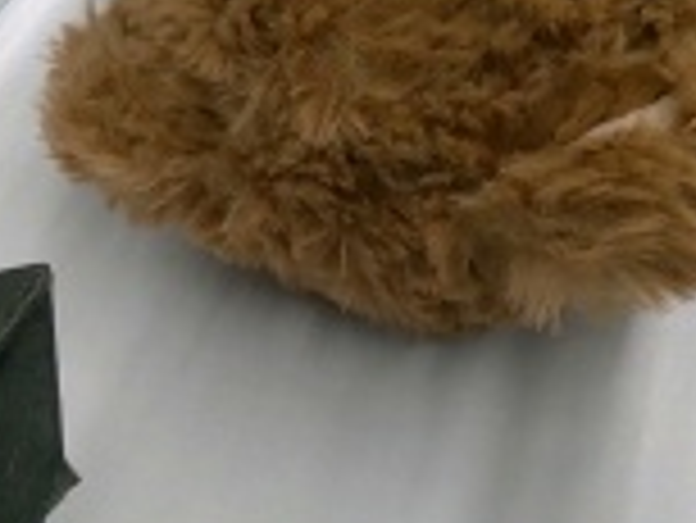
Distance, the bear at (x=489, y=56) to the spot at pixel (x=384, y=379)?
They're about 87 mm apart.

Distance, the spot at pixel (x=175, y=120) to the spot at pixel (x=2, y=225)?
They're about 91 mm apart.

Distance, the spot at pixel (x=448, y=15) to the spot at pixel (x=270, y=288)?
They're about 97 mm apart.

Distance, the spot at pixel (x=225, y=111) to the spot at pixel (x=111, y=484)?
They're about 83 mm apart.

